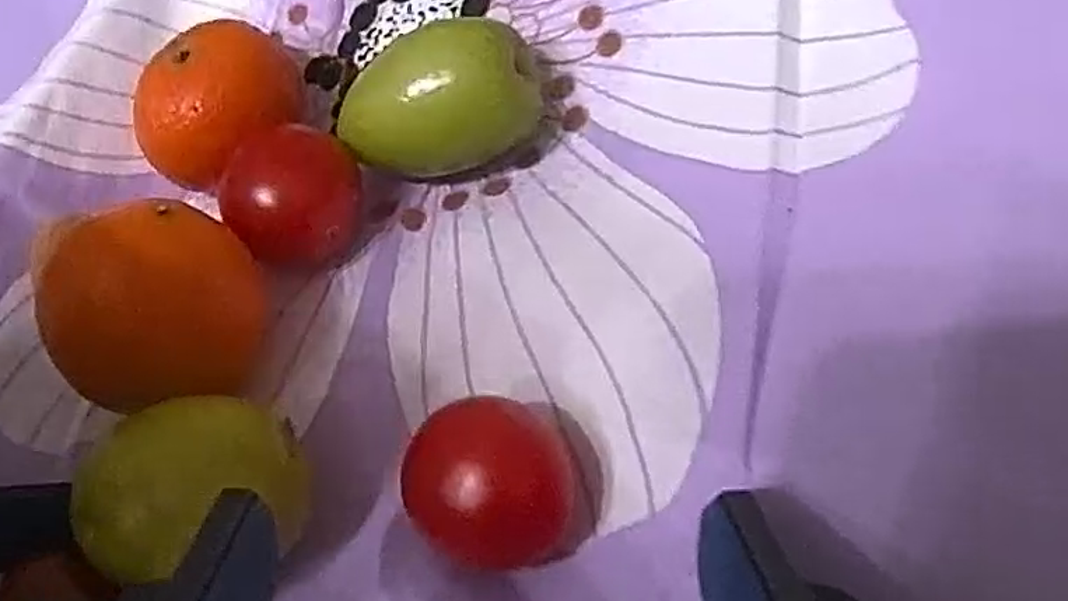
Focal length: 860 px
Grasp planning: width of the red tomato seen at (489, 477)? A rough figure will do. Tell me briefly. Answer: Just about 29 mm.
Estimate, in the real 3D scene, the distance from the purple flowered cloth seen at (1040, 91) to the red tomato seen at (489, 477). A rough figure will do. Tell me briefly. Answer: About 130 mm.
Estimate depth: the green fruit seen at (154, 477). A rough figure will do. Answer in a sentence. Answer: I'd say 132 mm.
